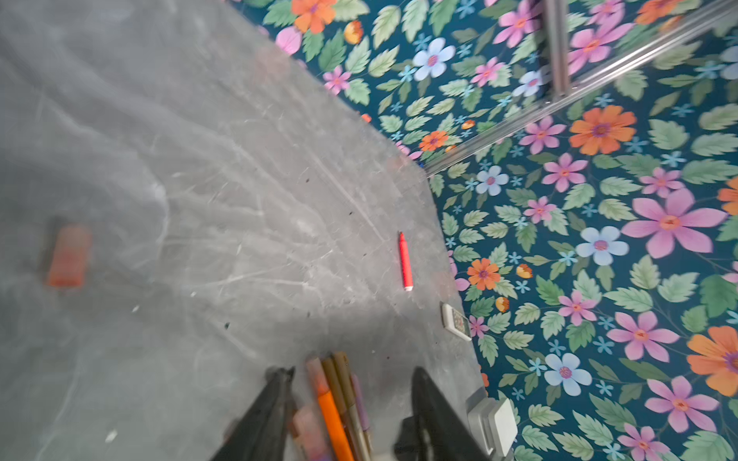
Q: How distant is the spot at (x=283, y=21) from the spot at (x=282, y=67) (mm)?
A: About 79 millimeters.
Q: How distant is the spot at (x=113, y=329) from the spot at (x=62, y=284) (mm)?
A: About 40 millimeters.
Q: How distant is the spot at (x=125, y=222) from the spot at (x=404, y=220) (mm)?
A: About 509 millimeters.
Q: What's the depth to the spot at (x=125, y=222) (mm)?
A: About 195 millimeters.
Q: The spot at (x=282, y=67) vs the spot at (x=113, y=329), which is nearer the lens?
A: The spot at (x=113, y=329).
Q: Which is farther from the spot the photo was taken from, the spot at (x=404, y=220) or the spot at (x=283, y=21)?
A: The spot at (x=404, y=220).
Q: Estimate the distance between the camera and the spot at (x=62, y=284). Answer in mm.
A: About 157 millimeters.
